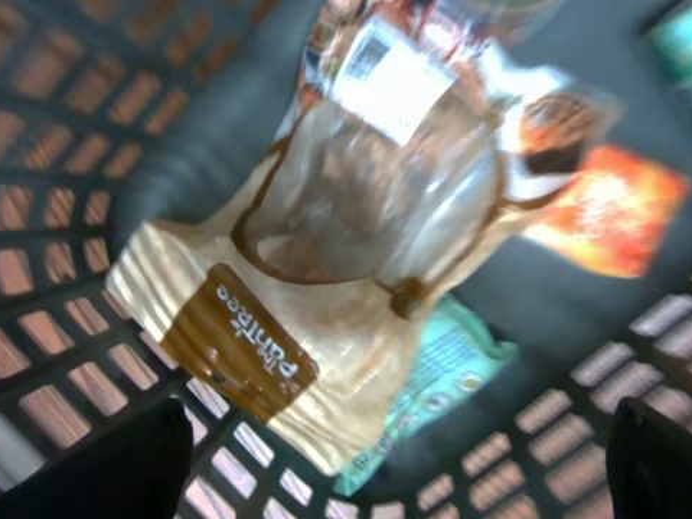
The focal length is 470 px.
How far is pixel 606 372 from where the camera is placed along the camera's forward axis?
208mm

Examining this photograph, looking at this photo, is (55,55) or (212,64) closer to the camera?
(55,55)

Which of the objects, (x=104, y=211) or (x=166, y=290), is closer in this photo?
(x=166, y=290)

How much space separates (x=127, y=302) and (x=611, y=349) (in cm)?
23.9

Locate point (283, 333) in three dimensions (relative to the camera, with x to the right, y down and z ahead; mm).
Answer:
(-28, 33, 212)

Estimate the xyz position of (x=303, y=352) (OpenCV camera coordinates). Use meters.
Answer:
(-0.019, 0.041, 0.211)

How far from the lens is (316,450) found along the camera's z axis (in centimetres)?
23.0

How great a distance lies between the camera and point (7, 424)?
172mm

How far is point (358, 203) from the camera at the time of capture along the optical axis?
8.86 inches

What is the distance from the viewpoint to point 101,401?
0.205m

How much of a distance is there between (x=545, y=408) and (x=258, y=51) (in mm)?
228

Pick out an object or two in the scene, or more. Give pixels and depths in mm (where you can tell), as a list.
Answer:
- orange packet (606, 209): 205 mm
- white printed label (397, 78): 206 mm
- cream-and-brown pouch (333, 274): 222 mm
- wire basket (0, 173)
- teal packet (447, 376): 231 mm

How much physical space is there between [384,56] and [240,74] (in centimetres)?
8.0

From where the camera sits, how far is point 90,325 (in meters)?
0.228

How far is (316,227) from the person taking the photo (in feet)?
0.757

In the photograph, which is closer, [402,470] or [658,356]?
[658,356]

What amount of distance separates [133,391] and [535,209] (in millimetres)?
202

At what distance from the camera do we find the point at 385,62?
206 millimetres
